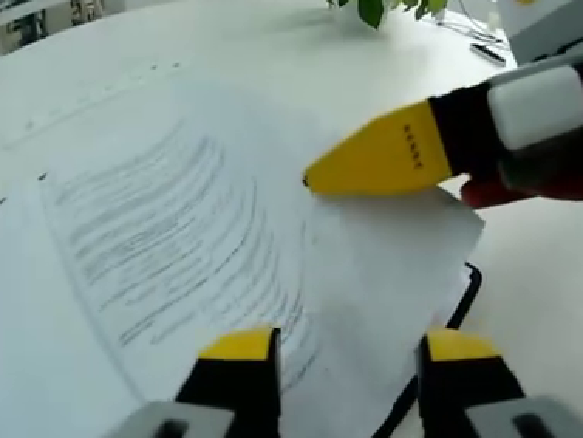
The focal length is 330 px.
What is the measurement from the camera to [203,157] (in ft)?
0.850

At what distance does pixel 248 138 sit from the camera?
0.283m

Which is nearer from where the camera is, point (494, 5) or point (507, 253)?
point (507, 253)

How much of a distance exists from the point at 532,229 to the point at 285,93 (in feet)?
1.003

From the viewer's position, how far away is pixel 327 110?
1.128 ft

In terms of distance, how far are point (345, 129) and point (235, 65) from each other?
0.215 meters

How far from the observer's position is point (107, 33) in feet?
1.883

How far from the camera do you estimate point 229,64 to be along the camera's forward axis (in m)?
0.429

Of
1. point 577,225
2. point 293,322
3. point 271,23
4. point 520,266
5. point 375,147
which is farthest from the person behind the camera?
point 271,23

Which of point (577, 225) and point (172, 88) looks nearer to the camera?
point (577, 225)

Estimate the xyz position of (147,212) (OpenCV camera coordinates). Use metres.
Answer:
(-0.100, -0.002, 0.211)

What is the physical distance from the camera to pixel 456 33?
32.68 inches

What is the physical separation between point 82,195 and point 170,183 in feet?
0.248

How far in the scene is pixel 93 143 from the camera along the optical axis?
0.276 meters

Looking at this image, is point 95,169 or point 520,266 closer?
point 520,266

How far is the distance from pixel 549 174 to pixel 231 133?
0.254 meters

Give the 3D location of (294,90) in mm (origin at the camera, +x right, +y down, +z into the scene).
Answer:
(1, -155, 376)

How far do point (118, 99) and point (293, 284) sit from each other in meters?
0.322

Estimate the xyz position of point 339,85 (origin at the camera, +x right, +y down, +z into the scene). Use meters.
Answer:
(0.059, -0.173, 0.396)

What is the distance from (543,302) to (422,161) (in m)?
0.181

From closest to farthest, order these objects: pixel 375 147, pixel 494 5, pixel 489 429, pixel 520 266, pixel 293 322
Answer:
pixel 489 429, pixel 375 147, pixel 293 322, pixel 520 266, pixel 494 5

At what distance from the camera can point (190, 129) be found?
0.947 feet

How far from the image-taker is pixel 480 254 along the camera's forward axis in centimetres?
21.1
